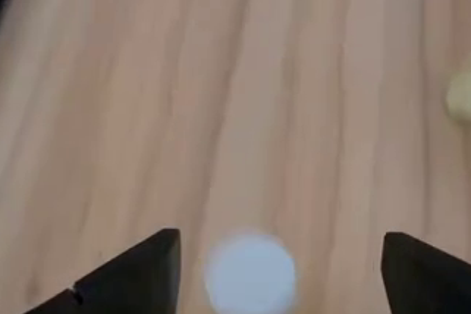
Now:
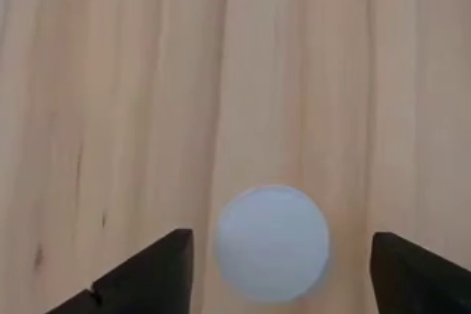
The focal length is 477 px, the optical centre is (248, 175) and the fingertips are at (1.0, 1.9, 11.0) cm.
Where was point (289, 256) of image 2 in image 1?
[265, 285]
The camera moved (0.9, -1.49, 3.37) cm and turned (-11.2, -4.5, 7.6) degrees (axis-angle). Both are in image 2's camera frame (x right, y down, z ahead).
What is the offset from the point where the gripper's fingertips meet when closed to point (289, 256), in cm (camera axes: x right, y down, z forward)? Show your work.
Same point in image 1: (265, 285)
Lens distortion: small
Corrected for the turn = (265, 285) rotated by (11.2, 4.5, -7.6) degrees = (310, 185)
Shift in y = 185 − 256 = -71 px
Pixels from centre = 185 − 175 = 10 px
Depth = (focal length × move down − pixels from centre × move ahead) ÷ shift = (477 × (-1.49) − 10 × 3.37) ÷ (-71) = (-710.73 − 33.7) ÷ (-71) = -744.43 ÷ (-71) = 10.5 cm
Right of the camera = (x − centre x) × depth ÷ focal length = (289 − 248) × 10.5 ÷ 477 = 0.9 cm
Down from the camera = (y − centre y) × depth ÷ focal length = (256 − 175) × 10.5 ÷ 477 = 1.8 cm
From the fingertips = (right, down, depth) − fingertips = (0.9, 1.8, 10.5) − (1.0, 1.9, 11.0) = (-0.1, -0.1, -0.5) cm
Between the fingers? yes
